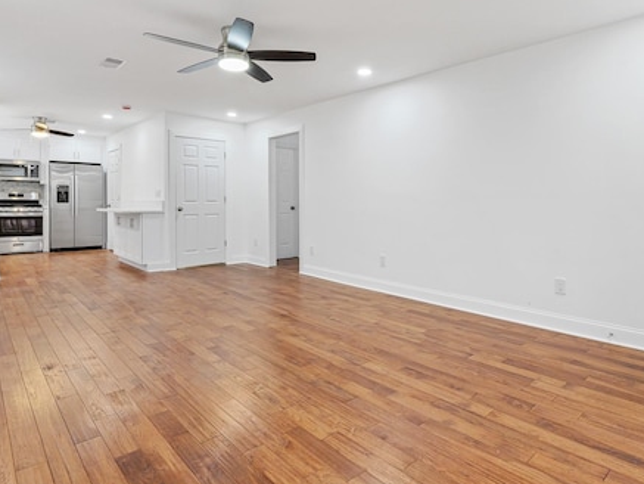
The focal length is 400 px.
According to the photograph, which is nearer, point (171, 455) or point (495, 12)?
point (171, 455)

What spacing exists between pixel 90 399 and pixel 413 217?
3.35 meters

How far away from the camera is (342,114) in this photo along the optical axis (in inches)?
208

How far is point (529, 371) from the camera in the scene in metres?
2.68

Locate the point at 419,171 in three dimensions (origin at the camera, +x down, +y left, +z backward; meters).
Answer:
(-0.81, -1.11, -4.40)

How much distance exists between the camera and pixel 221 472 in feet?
5.88

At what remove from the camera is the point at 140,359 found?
3.01 meters

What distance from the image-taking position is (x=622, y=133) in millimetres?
2916

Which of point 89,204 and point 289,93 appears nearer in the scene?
point 289,93

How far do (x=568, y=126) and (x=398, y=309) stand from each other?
2323 millimetres

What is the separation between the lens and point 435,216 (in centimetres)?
429

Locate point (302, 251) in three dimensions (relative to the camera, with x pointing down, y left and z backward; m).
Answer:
(0.11, 0.27, -6.14)

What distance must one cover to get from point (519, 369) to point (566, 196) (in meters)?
1.55

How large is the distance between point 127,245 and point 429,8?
251 inches

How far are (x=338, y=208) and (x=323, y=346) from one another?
8.57 ft

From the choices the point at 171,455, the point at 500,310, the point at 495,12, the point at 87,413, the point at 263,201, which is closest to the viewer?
the point at 171,455

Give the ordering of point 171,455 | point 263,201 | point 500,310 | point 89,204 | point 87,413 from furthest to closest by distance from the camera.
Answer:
point 89,204 → point 263,201 → point 500,310 → point 87,413 → point 171,455

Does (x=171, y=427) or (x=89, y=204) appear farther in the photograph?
(x=89, y=204)

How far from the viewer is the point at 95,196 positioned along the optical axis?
921cm

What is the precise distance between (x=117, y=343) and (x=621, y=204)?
161 inches

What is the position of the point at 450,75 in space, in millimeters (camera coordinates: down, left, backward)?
(-1763, -1361, -3988)

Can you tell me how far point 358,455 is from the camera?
1.88 m

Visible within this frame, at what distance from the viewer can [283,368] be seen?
2.81 meters
